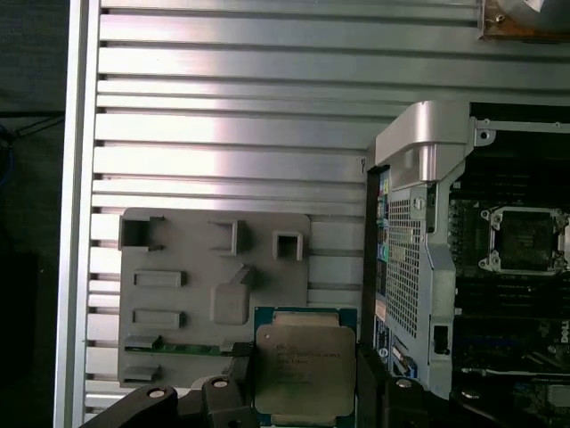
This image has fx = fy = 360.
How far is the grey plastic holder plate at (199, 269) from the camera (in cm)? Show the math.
True size: about 21.8 cm
Edges: (120, 297), (306, 300)
Apparent size = sqrt((306 - 120)^2 + (300 - 297)^2) = 186 px
Depth = focal length * true size / apparent size = 360 * 21.8 / 186 = 42.2 cm
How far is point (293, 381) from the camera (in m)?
0.149
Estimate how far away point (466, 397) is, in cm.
10.6
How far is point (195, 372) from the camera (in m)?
0.410
